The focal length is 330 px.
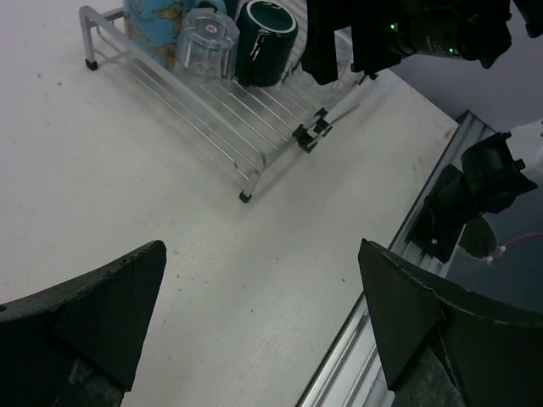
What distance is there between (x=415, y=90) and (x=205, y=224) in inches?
21.75

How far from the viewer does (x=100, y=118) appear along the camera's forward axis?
1.442 ft

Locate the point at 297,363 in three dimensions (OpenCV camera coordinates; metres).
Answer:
(0.023, 0.178, 0.373)

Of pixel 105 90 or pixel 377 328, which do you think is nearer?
pixel 377 328

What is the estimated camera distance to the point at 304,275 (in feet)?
1.40

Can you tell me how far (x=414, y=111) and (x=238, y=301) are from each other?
1.722 feet

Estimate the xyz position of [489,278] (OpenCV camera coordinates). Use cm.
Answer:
(33.3, 11.4, 51.4)

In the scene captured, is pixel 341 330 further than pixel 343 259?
No

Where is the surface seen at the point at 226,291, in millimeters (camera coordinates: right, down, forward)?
(-59, 99, 386)

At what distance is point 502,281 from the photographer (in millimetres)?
519

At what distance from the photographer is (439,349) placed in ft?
0.26

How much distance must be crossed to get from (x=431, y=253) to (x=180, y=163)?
389 millimetres

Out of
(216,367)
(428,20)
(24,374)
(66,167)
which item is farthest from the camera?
(66,167)

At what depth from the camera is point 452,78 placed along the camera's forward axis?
695 millimetres

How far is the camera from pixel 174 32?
41.3 centimetres

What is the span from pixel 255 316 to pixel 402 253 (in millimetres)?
241

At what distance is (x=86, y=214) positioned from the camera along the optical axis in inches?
14.86

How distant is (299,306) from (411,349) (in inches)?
12.73

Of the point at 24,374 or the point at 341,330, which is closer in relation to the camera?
the point at 24,374

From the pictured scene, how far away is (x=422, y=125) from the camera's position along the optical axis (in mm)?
655

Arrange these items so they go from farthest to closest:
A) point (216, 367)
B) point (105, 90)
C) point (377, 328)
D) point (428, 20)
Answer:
point (105, 90)
point (216, 367)
point (428, 20)
point (377, 328)

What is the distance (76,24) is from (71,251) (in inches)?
14.52

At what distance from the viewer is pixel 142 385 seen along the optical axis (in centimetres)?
32.0
